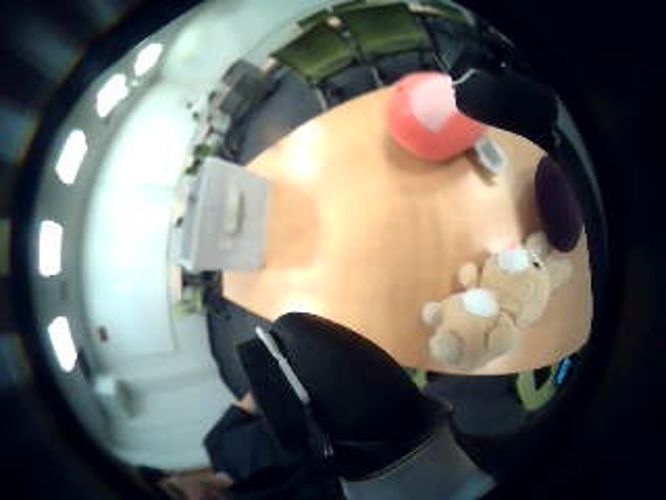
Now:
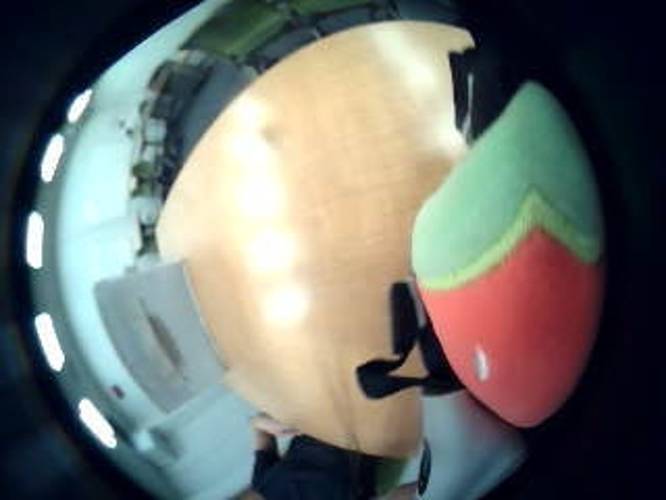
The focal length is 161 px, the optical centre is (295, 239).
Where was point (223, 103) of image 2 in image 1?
[289, 114]
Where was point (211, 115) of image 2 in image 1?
[276, 122]
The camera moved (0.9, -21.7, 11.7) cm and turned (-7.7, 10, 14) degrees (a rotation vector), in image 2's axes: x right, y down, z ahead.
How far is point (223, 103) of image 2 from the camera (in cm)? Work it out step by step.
Same point in image 1: (289, 114)
Lens distortion: too large to triangulate
Depth ~ 121.1 cm
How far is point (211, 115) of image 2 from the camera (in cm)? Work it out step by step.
Same point in image 1: (276, 122)
Lens distortion: too large to triangulate
Depth ~ 133.6 cm
